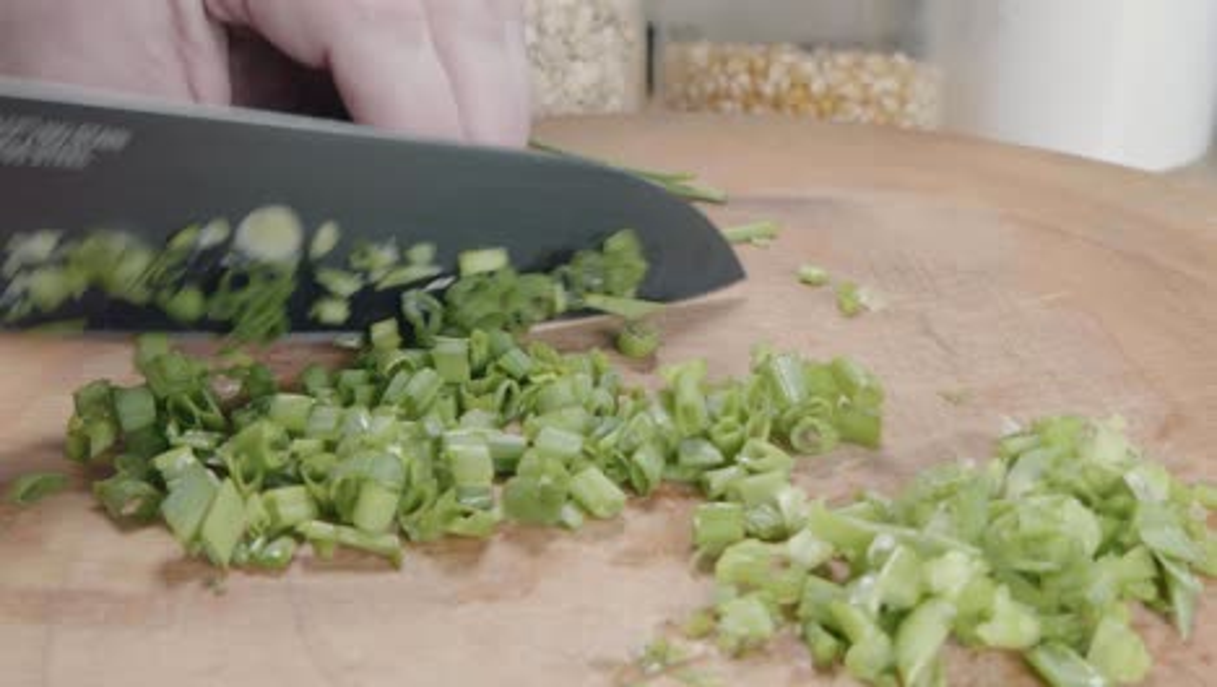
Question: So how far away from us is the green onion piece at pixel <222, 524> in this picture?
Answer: Around 0.427 m.

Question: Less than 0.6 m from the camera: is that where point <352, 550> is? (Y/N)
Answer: Y.

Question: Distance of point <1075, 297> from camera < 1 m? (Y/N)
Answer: Y.

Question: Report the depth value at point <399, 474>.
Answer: Around 0.436 m.

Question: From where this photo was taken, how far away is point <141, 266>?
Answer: Around 0.466 m.

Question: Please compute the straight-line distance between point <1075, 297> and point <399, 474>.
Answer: Around 0.172 m.

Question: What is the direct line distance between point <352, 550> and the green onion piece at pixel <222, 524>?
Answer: Around 0.022 m.

